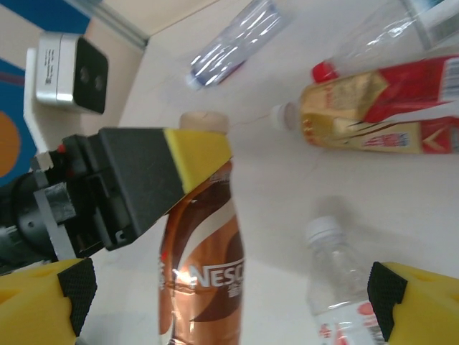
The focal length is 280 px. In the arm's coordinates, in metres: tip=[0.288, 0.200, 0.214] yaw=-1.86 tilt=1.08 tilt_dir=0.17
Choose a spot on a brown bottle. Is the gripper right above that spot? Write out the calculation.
Brown bottle: pixel (201, 255)
Going straight down, the gripper lands at: (384, 293)
Error right in the image ≈ -0.055 m
Error up in the image ≈ 0.017 m
Image right, in the arm's axes = (cos(yaw), sin(yaw)) = (cos(-1.86), sin(-1.86)) = (-0.285, -0.958)
Image up, in the arm's axes = (-sin(yaw), cos(yaw)) = (0.958, -0.285)
Move = error right × image right + error up × image up = -0.055 × (-0.285, -0.958) + 0.017 × (0.958, -0.285) = (0.032, 0.048) m
Target = tip + move = (0.288, 0.200) + (0.032, 0.048) = (0.320, 0.248) m
Length of the move = √(0.032² + 0.048²) = 0.058 m
Lined up (within 0.02 m)? 0.058 ≥ 0.02, so no
